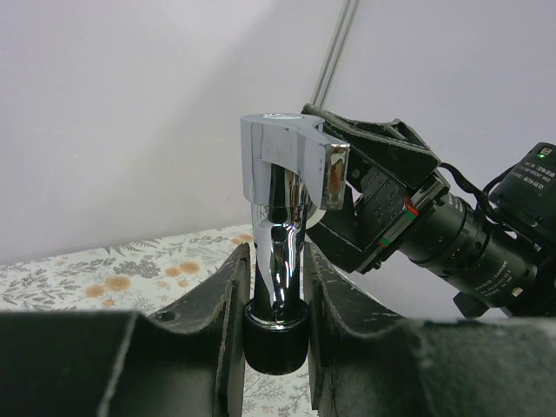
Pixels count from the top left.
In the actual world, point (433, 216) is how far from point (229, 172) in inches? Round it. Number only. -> 27
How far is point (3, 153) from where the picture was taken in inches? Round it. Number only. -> 20
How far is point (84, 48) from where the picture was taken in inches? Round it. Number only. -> 20
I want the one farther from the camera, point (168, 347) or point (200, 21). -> point (200, 21)
